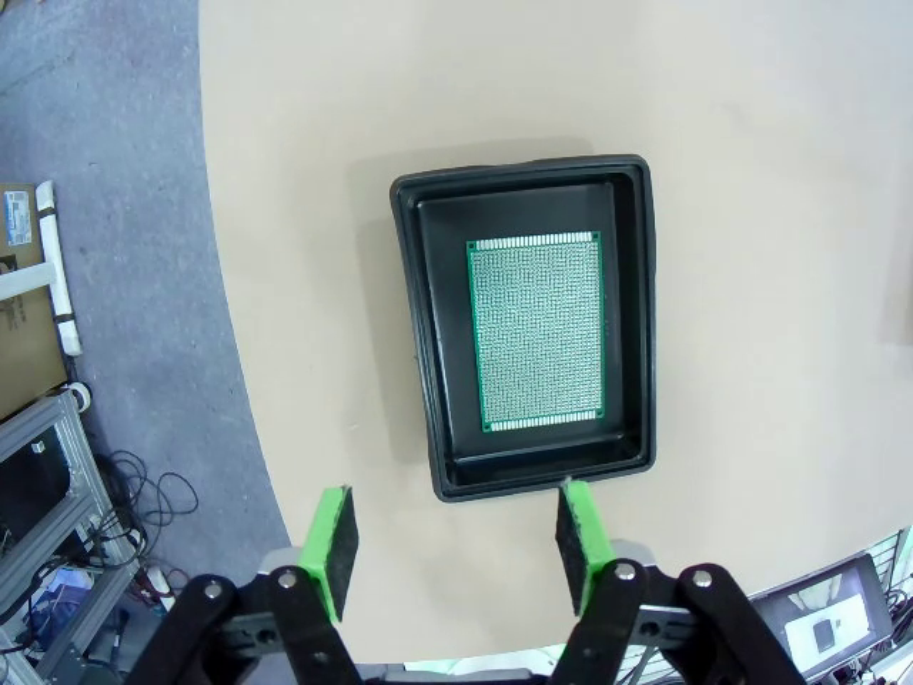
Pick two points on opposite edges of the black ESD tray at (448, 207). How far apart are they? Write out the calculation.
Physical span ~ 13.3 cm
Opposite edges: (415, 340), (654, 306)
Span in pixels = sqrt((654 - 415)**2 + (340 - 306)**2) = 241 px
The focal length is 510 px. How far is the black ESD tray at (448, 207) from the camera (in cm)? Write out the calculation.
Distance from the camera = focal length * physical span / span in pixels = 510 * 13.3 / 241 = 28.1 cm
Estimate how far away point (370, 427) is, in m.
0.320
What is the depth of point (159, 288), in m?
1.123
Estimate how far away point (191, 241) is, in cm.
109.6
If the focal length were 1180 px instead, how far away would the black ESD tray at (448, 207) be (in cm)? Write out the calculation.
Distance from the camera = focal length * physical span / span in pixels = 1180 * 13.3 / 241 = 65.1 cm
